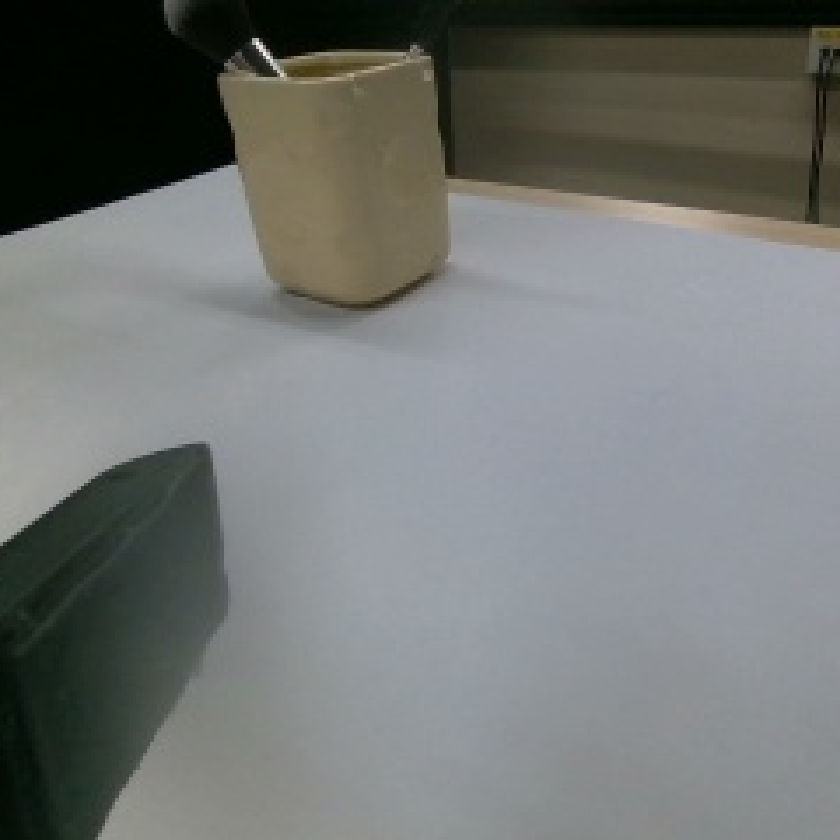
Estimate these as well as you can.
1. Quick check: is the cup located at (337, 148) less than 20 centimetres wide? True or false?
True
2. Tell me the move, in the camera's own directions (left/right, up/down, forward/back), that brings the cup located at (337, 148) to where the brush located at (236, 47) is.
Left: 5.1 centimetres; up: 5.3 centimetres; forward: 1.4 centimetres
